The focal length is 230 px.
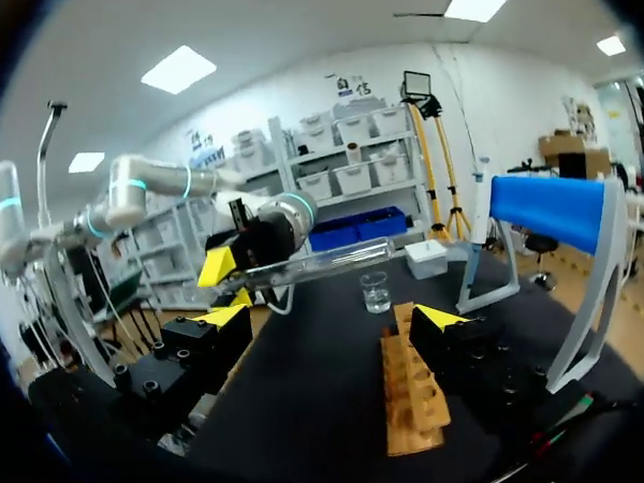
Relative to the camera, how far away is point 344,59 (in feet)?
6.482

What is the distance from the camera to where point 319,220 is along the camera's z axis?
2.518 m

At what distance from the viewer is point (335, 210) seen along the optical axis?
2469 mm

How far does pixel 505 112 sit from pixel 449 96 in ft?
2.854

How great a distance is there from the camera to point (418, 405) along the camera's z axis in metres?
0.171

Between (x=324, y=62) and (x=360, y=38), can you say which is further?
(x=324, y=62)

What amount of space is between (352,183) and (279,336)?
4.883 feet

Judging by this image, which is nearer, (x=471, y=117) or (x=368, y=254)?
(x=368, y=254)

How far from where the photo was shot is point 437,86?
1.886 m

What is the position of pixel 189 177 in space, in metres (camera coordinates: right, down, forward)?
(-0.391, -0.181, 0.563)

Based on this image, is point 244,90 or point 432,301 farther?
point 244,90

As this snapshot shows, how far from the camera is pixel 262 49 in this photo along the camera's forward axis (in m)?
1.616

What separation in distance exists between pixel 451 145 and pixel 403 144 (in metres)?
0.618

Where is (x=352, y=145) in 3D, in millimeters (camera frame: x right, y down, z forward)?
(232, -739, 1625)

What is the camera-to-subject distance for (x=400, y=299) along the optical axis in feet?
1.739

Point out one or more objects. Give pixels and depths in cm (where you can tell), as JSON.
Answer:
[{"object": "beaker", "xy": [376, 291]}, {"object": "tube", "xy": [307, 265], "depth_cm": 17.7}]

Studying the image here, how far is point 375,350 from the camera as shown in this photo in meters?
0.386

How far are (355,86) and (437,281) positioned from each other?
2358 mm
